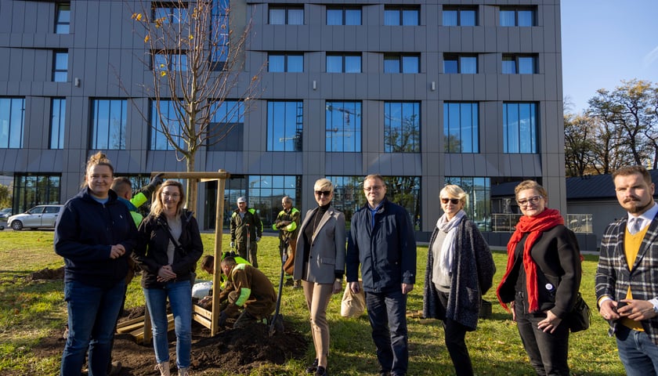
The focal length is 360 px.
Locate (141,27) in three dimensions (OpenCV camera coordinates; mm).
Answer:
(-10904, -9311, 21188)

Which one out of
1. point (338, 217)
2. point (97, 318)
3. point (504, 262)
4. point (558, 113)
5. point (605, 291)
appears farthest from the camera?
point (558, 113)

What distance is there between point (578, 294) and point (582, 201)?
2752 cm

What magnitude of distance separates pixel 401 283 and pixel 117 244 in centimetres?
244

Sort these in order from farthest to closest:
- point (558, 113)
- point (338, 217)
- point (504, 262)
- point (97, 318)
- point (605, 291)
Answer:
point (558, 113)
point (504, 262)
point (338, 217)
point (97, 318)
point (605, 291)

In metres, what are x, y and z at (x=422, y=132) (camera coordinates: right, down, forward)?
(5.63, -3.32, 21.92)

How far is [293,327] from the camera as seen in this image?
16.4ft

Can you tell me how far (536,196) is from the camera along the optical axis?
278 cm

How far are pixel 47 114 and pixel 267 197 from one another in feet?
46.9

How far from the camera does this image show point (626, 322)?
2189mm

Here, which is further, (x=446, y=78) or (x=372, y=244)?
(x=446, y=78)

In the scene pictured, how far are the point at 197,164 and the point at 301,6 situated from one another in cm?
1169

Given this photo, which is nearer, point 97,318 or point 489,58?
point 97,318

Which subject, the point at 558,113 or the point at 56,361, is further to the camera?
the point at 558,113

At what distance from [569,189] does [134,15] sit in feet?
98.3

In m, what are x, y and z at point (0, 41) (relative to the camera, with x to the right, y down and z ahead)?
(-20.09, -8.98, 22.28)

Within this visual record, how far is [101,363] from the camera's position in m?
2.95

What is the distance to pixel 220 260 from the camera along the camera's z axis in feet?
14.4

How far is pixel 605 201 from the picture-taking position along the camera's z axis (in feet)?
77.5

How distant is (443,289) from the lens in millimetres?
3211

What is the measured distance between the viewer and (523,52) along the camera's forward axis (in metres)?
22.1

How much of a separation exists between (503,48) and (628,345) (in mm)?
23715

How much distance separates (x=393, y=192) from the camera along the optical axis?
2206 centimetres
